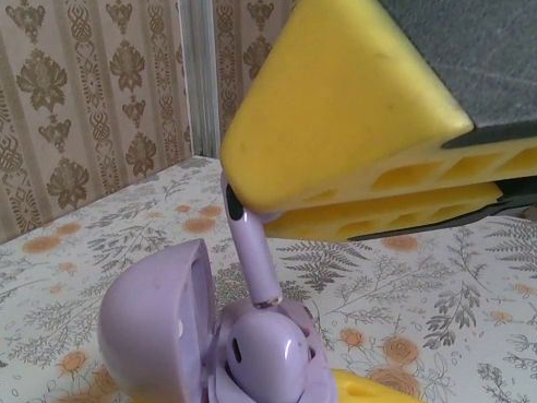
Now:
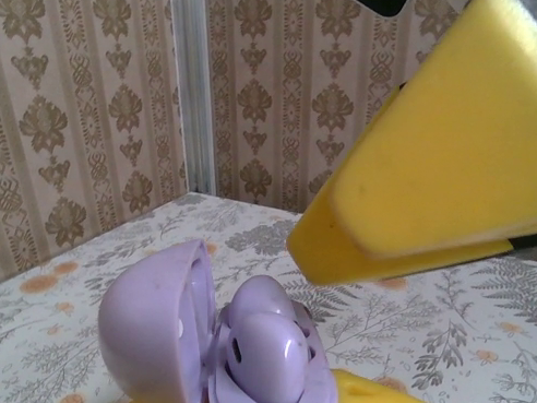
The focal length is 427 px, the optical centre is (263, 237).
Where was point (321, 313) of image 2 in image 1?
[329, 274]
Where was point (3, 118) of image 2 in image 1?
[0, 72]
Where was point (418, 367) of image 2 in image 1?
[430, 327]
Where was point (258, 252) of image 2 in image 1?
hidden
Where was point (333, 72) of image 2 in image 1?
hidden
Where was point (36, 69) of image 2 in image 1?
[33, 20]
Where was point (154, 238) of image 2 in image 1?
[158, 200]
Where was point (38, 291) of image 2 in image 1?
[41, 251]
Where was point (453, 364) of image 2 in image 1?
[466, 324]
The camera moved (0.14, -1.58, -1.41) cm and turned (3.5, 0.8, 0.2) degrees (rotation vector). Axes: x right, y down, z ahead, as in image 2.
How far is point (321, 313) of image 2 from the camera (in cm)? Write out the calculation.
Match in image 1: (329, 274)
Lens distortion: small
Corrected for the turn = (329, 274) rotated by (-3.5, -0.8, -0.2) degrees = (324, 300)
Disparity in y = 300 − 313 = -13 px
Pixels from centre = 300 − 237 = 63 px
Depth = (focal length × move down − pixels from centre × move ahead) ÷ disparity = (427 × (-1.58) − 63 × (-1.41)) ÷ (-13) = (-674.66 − (-88.83)) ÷ (-13) = -585.83 ÷ (-13) = 45.1 cm
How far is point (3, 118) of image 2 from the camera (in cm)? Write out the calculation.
Match in image 1: (0, 72)
Lens distortion: small
Corrected for the turn = (0, 72) rotated by (-3.5, -0.8, -0.2) degrees = (-3, 101)
Disparity in y = 101 − 118 = -17 px
Pixels from centre = 101 − 237 = -136 px
Depth = (focal length × move down − pixels from centre × move ahead) ÷ disparity = (427 × (-1.58) − (-136) × (-1.41)) ÷ (-17) = (-674.66 − 191.76) ÷ (-17) = -866.42 ÷ (-17) = 51.0 cm
